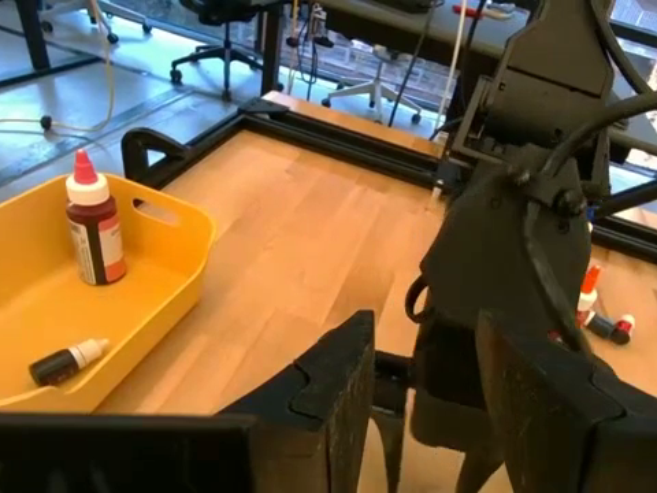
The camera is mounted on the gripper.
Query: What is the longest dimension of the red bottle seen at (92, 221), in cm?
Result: About 11.6 centimetres
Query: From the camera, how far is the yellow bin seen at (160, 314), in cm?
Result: About 31.8 centimetres
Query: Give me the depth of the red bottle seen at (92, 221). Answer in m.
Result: About 0.349 metres
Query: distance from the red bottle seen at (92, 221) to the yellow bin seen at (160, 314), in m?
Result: About 0.103 metres
